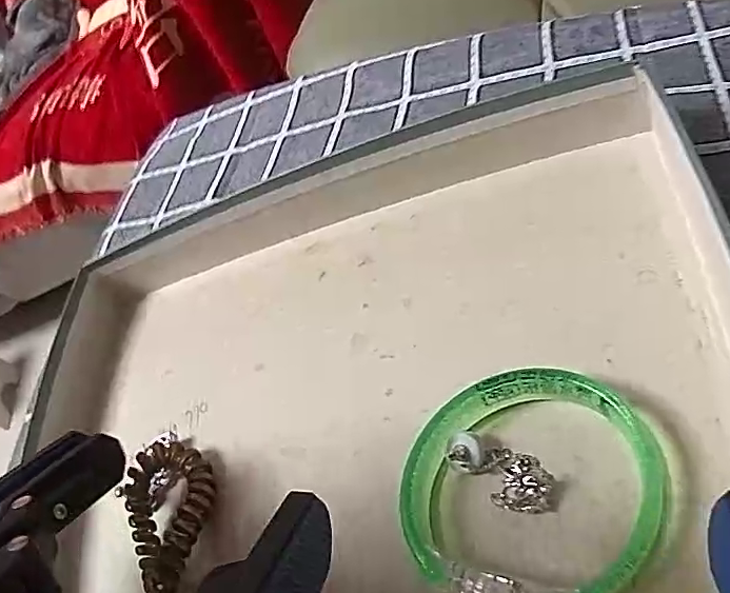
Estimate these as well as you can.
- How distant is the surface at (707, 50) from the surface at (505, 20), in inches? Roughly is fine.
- Approximately 11 inches
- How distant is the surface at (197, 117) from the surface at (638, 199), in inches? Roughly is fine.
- Approximately 13 inches
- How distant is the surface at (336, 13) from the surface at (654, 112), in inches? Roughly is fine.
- Approximately 18 inches
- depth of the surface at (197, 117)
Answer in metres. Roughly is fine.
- Approximately 0.44 metres
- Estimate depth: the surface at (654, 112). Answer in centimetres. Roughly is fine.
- Approximately 22 centimetres
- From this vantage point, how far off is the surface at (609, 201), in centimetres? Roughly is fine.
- Approximately 23 centimetres
